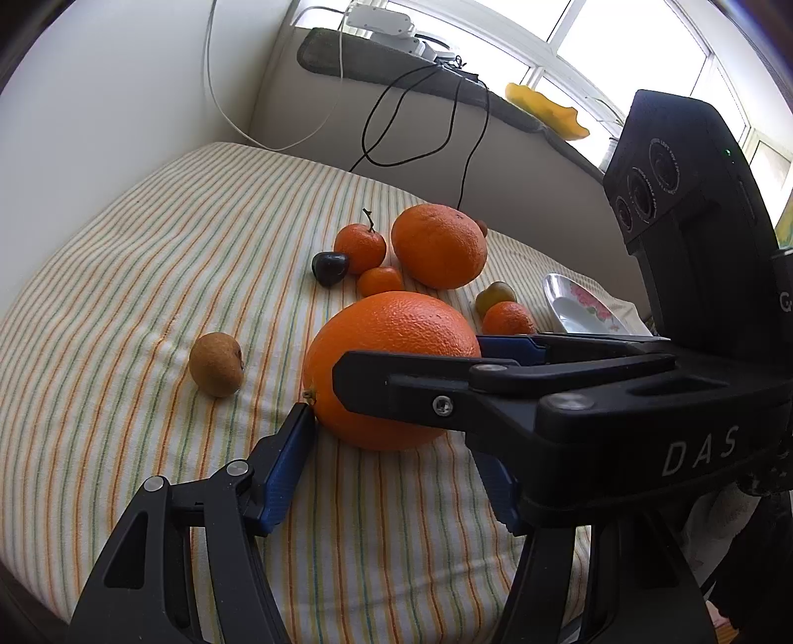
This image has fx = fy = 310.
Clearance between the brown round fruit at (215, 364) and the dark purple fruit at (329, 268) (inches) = 3.1
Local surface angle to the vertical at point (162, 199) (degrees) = 90
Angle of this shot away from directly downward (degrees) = 50
